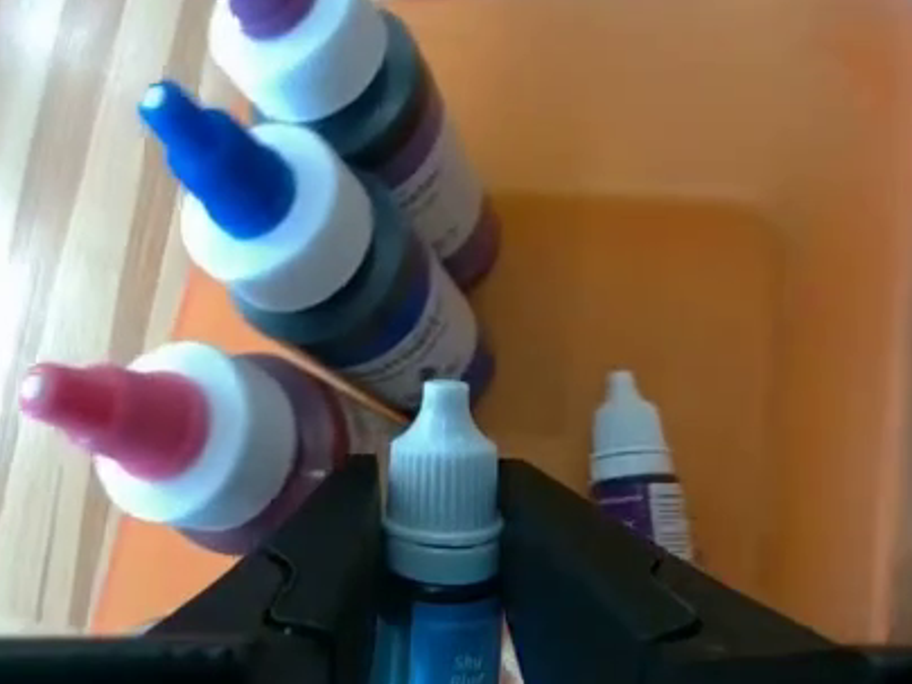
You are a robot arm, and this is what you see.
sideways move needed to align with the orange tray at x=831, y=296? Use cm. right 9 centimetres
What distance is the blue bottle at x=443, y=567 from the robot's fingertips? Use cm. 2 centimetres
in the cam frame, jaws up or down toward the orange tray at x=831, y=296 up
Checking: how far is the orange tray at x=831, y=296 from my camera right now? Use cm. 17 centimetres
